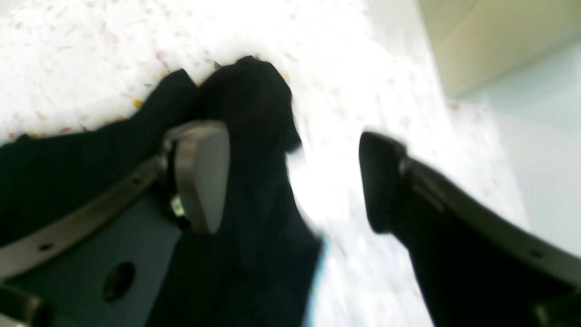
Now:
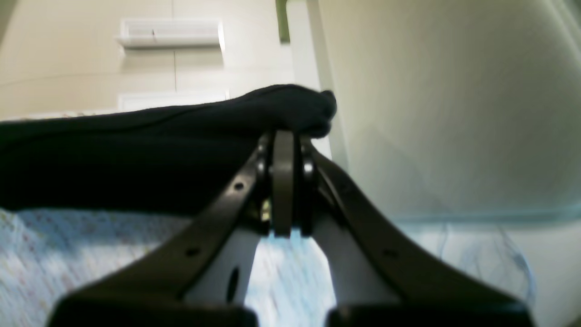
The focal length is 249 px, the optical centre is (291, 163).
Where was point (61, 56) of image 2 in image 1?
out of view
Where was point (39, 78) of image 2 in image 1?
out of view
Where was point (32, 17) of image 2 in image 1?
out of view
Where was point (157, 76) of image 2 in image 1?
out of view
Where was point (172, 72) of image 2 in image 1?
out of view
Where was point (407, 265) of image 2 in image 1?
on the gripper
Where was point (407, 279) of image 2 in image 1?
on the gripper
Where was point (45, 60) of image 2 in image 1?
out of view
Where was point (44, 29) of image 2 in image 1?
out of view
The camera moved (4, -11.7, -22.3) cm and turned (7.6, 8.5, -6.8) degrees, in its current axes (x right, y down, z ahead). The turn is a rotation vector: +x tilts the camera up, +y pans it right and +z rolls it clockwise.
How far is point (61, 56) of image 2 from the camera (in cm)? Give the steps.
Match in image 1: out of view, so can't triangulate
Depth: about 54.5 cm
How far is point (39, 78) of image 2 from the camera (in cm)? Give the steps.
Match in image 1: out of view, so can't triangulate
Depth: about 52.7 cm
